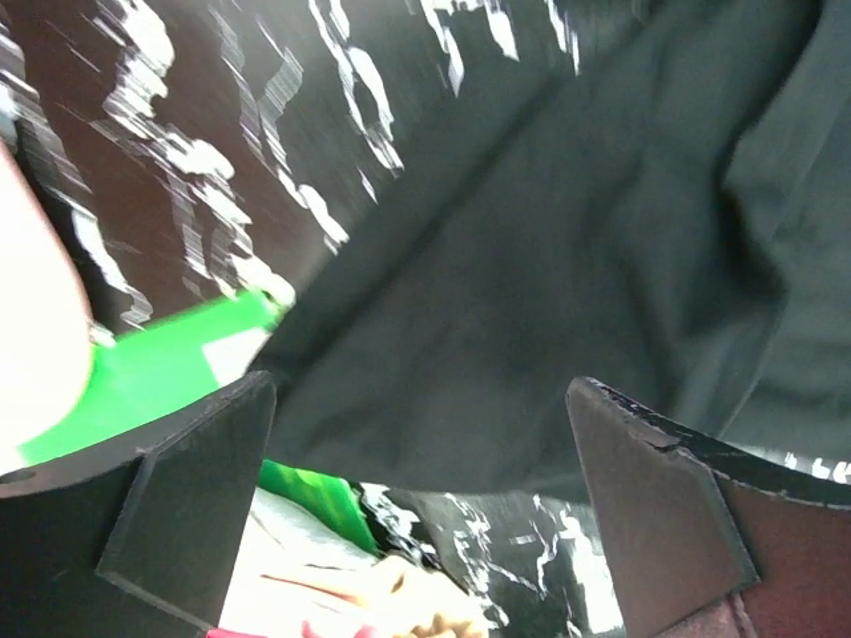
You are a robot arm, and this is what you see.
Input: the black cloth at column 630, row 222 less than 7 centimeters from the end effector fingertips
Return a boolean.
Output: false
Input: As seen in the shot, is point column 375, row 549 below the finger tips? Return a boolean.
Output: true
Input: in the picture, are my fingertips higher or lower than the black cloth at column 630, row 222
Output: lower
